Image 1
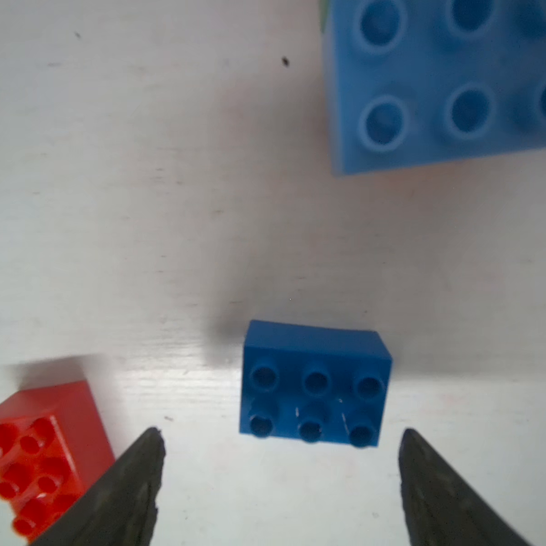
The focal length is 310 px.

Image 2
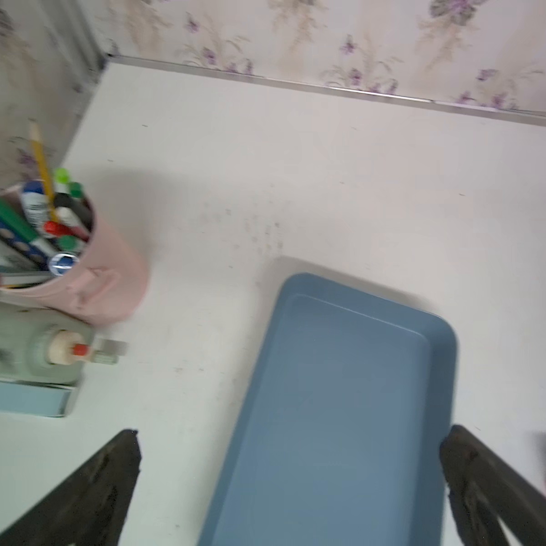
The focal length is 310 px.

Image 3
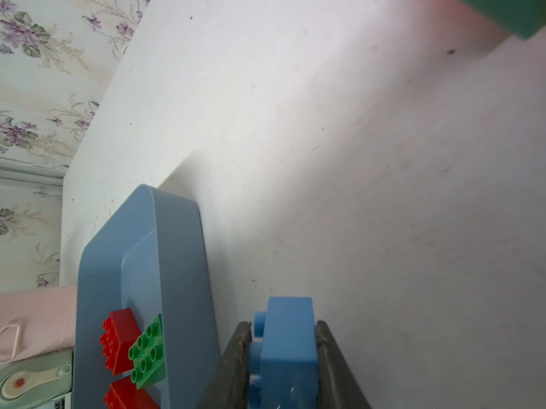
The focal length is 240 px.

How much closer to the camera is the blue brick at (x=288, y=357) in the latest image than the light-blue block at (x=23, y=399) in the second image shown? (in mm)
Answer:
197 millimetres
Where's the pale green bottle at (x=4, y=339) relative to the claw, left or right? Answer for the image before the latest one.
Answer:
left
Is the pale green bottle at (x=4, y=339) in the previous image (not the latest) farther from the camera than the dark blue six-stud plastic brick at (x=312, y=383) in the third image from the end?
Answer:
yes
